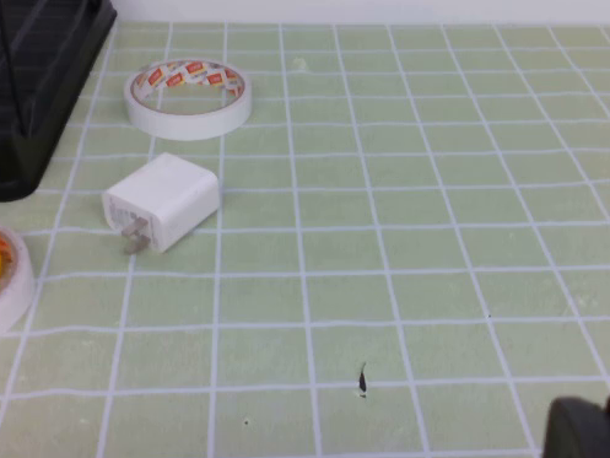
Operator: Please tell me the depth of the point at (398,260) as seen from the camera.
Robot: 0.404 meters.
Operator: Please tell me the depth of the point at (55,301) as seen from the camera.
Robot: 0.369 meters.
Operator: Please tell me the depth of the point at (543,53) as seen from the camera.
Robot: 0.609 meters.
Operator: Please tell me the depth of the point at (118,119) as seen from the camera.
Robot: 0.505 meters.
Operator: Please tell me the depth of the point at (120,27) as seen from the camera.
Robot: 0.617 meters.
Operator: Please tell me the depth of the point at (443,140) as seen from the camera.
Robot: 0.501 meters.
